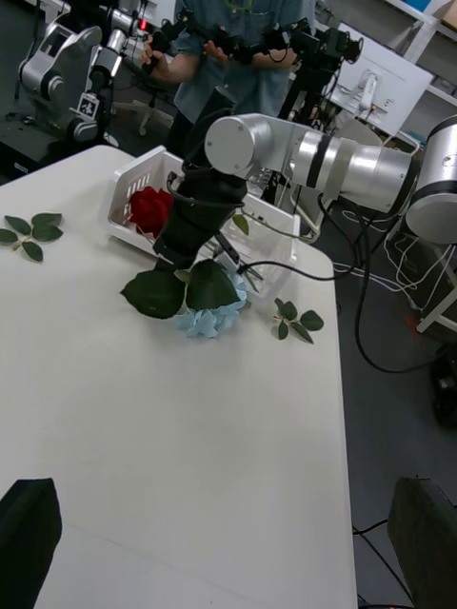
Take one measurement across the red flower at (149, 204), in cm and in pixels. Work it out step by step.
True span ≈ 9.4 cm
Edge pixels: (139, 232), (155, 189)
Span in pixels = sqrt((155 - 139)^2 + (232 - 189)^2) = 46 px
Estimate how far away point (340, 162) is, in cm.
45.0
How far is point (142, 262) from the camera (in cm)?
70.1
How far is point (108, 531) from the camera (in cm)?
36.0
